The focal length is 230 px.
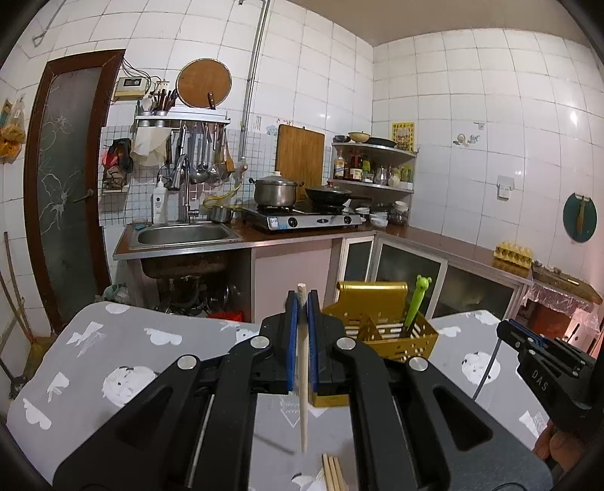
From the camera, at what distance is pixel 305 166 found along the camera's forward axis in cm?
177.5

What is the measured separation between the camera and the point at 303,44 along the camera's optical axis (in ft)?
4.759

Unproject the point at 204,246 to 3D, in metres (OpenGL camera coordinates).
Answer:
(-0.401, -0.023, -0.906)

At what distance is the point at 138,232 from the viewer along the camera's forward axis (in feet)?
3.197

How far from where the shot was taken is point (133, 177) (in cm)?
108.4

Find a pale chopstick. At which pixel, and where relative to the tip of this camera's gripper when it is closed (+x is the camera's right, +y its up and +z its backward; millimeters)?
(303, 378), offset (1, -36, 26)

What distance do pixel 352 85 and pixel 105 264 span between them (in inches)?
98.89

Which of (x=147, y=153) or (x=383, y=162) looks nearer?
(x=147, y=153)

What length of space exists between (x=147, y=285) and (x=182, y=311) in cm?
34.2

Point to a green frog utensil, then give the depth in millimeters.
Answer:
(415,302), 301 millimeters

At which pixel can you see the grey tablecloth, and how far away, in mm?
[132,351], 288 mm

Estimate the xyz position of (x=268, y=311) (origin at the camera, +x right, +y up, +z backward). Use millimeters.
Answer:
(-184, -398, -1256)

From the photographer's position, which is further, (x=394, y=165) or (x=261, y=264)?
(x=394, y=165)

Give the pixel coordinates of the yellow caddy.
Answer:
(381, 329)

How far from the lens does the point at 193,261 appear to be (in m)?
0.966

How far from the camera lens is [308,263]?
1.351 meters

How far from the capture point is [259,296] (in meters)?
1.180

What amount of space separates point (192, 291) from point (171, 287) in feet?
0.840

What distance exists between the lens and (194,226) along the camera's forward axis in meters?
1.208

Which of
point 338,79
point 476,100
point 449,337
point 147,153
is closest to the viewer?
point 449,337

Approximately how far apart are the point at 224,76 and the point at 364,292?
1.576 m
